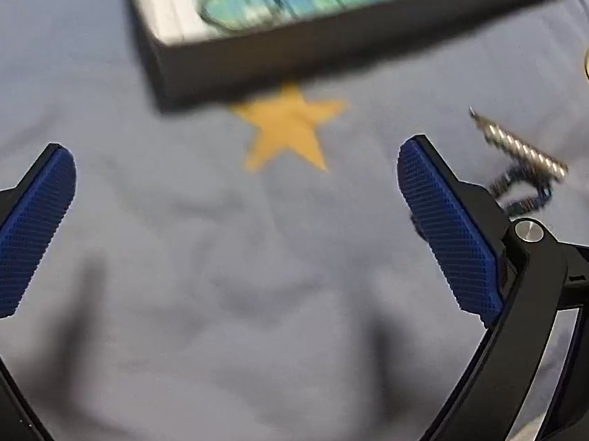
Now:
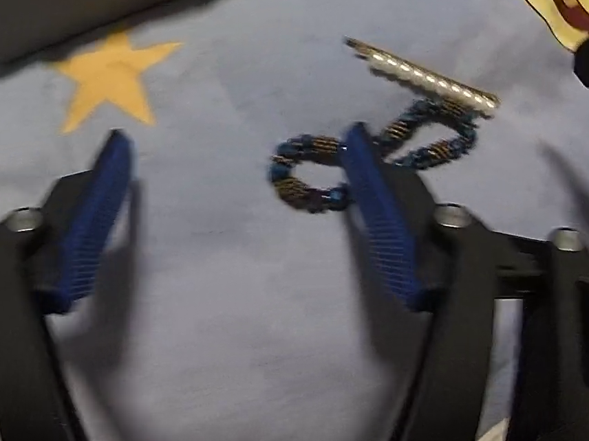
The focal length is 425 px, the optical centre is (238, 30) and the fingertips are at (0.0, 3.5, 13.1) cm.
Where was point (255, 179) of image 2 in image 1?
[403, 219]
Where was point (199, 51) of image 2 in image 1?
[361, 112]
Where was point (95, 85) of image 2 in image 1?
[275, 132]
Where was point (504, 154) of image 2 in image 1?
[568, 210]
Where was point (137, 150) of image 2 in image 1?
[314, 191]
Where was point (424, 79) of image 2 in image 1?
[520, 148]
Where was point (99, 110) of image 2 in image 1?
[281, 155]
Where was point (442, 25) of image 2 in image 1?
[535, 106]
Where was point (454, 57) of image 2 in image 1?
[541, 133]
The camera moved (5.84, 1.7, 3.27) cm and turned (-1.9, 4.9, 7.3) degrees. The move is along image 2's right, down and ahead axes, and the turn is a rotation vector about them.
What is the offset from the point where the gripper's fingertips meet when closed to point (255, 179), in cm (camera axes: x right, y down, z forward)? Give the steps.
In image 1: (403, 219)
Lens distortion: too large to triangulate
Depth ≈ 12.9 cm
Right of the camera ≈ 0.6 cm
Down from the camera ≈ 4.8 cm
Offset = (right, down, depth) − fingertips = (0.6, 4.8, 12.9) − (0.0, 3.5, 13.1) = (0.6, 1.3, -0.2) cm
Between the fingers? maybe
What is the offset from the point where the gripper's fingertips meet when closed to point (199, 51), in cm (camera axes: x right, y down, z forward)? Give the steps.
In image 1: (361, 112)
Lens distortion: small
With the camera's turn undone = (361, 112) rotated by (1.9, -4.9, -7.3) degrees = (330, 82)
Parallax in x = 330 − 199 = 131 px
Pixels from centre = 330 − 238 = 92 px
Depth = (focal length × move right − pixels from centre × move ahead) / parallax = (425 × 5.84 − 92 × 3.27) / 131 = (2482 − 300.84) / 131 = 2181.16 / 131 = 16.7 cm
Right of the camera = (x − centre x) × depth / focal length = (199 − 238) × 16.7 / 425 = -1.5 cm
Down from the camera = (y − centre y) × depth / focal length = (51 − 30) × 16.7 / 425 = 0.8 cm
Offset = (right, down, depth) − fingertips = (-1.5, 0.8, 16.7) − (0.0, 3.5, 13.1) = (-1.5, -2.7, 3.6) cm
Between the fingers? no
